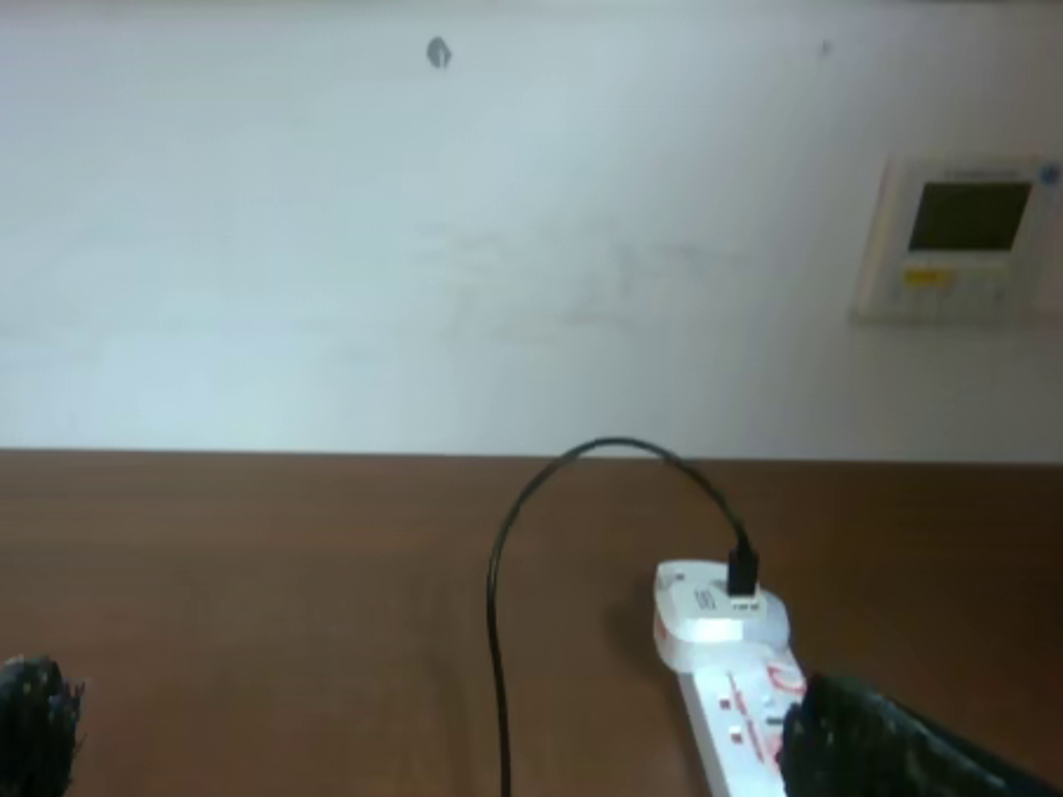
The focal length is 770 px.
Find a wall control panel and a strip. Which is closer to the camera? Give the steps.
Wall control panel: pixel (977, 231), depth ~ 59.3 cm
Strip: pixel (730, 720), depth ~ 39.4 cm
Comparison: 39.4 < 59.3
Closer to the camera: strip
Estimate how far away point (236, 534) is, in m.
0.59
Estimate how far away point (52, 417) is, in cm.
70.3
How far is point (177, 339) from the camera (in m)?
0.67
